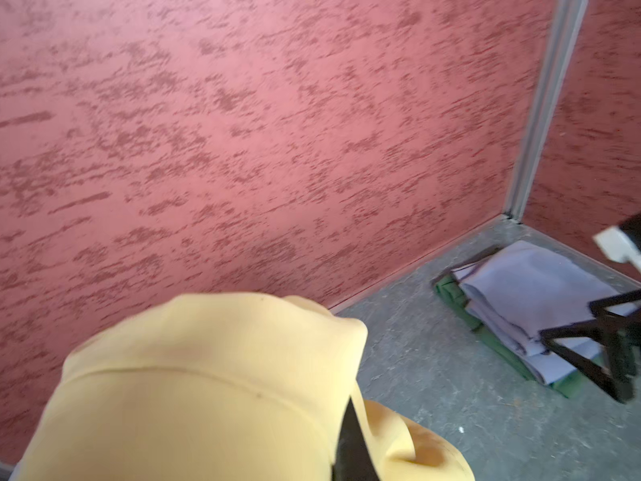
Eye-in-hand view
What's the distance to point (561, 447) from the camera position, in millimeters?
368 mm
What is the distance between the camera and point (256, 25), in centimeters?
31.0 cm
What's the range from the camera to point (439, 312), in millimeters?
554 mm
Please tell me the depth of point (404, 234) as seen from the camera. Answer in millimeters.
615 mm
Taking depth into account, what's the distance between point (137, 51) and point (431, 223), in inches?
23.6 in
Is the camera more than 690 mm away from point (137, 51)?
No
